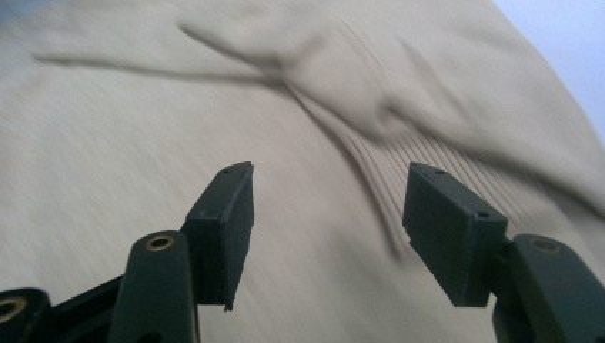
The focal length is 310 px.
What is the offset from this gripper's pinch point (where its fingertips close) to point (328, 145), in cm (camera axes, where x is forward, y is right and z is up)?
(5.9, 0.6, 2.1)

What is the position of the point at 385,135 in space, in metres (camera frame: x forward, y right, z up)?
(0.170, 0.046, 0.020)

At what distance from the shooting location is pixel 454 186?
0.268ft

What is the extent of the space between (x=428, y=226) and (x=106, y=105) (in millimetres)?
206

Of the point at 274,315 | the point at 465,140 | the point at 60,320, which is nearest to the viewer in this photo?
the point at 60,320

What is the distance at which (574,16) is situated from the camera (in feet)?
0.736

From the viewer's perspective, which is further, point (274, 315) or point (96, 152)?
point (96, 152)

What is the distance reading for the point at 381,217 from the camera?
0.475ft

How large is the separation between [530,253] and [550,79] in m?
0.184

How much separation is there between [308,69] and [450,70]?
91 millimetres

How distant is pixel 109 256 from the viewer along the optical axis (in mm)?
139

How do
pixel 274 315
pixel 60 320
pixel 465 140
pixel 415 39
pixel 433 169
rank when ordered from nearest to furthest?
pixel 60 320, pixel 433 169, pixel 274 315, pixel 465 140, pixel 415 39

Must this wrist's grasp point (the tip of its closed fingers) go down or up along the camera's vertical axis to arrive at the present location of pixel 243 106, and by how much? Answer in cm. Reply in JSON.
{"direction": "up", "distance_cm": 4.6}

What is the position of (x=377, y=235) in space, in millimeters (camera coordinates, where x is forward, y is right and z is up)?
(140, 34, -29)

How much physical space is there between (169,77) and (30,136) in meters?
0.088

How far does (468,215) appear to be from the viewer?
0.225 feet

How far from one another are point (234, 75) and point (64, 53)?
0.136m

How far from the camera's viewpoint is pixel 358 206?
0.149m

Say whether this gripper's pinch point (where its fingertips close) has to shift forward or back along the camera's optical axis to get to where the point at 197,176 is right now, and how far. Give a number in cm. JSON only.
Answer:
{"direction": "forward", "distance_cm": 5.1}

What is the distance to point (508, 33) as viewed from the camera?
0.709ft

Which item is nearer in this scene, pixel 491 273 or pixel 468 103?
pixel 491 273

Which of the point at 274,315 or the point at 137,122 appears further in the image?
the point at 137,122

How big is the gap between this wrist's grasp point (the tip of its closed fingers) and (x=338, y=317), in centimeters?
5.2

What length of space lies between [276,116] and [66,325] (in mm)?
144

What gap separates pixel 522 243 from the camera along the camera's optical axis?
6.4cm

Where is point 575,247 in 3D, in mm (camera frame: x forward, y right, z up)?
(132, 117, -33)

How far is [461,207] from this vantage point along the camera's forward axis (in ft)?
0.233
